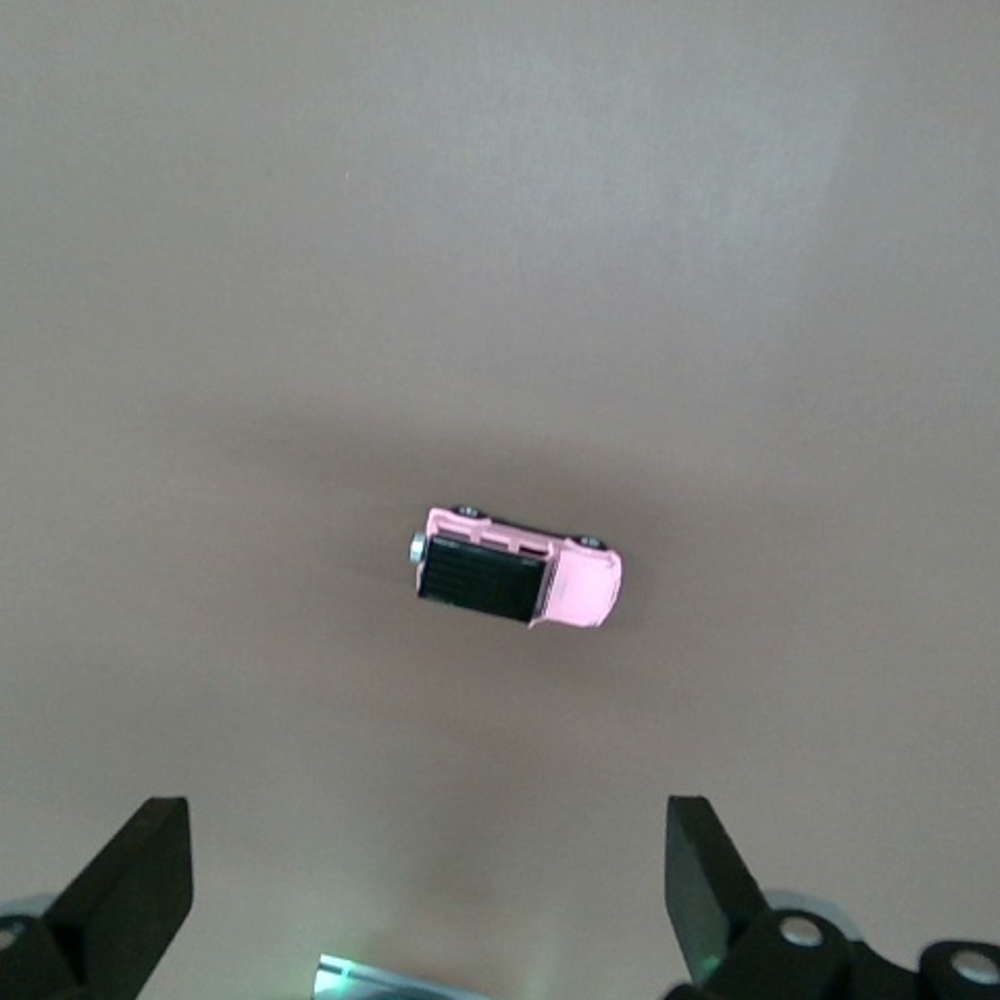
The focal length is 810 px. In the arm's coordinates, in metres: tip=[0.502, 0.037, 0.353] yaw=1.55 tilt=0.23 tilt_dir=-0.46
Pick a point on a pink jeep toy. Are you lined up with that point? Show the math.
Pink jeep toy: pixel (482, 563)
Going straight down, the gripper lands at: (519, 441)
Offset right in the picture ≈ -0.020 m
Offset up in the picture ≈ -0.062 m
Picture right, in the arm's axes = (cos(yaw), sin(yaw)) = (cos(1.55), sin(1.55)) = (0.021, 1.000)
Picture up, in the arm's axes = (-sin(yaw), cos(yaw)) = (-1.000, 0.021)
Move = offset right × picture right + offset up × picture up = -0.020 × (0.021, 1.000) + (-0.062) × (-1.000, 0.021) = (0.062, -0.021) m
Target = tip + move = (0.502, 0.037) + (0.062, -0.021) = (0.564, 0.016) m
Length of the move = √(0.062² + (-0.021)²) = 0.065 m
Lined up (within 0.02 m)? 0.065 ≥ 0.02, so no
